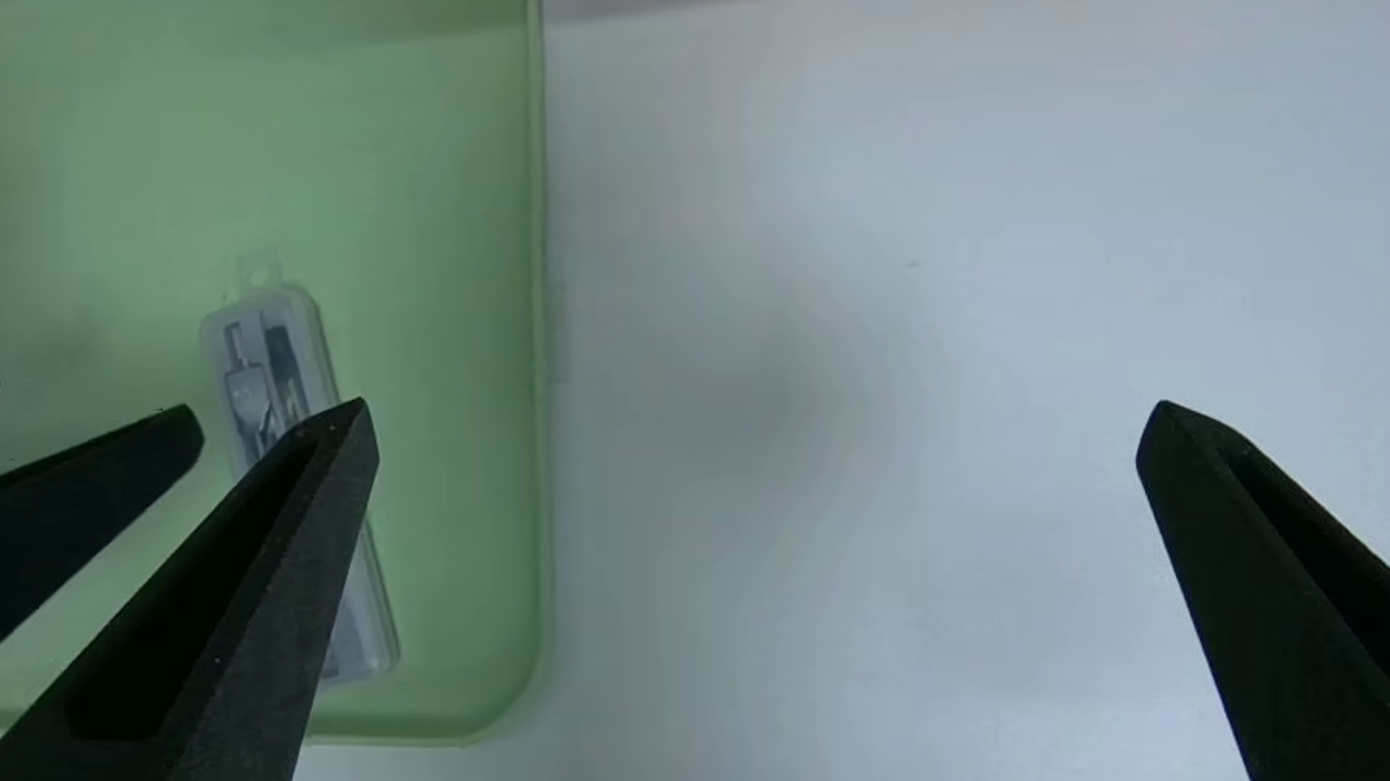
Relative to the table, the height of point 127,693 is 230 millimeters.
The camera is 301 millimeters above the table.
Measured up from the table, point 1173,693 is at 0 millimeters.
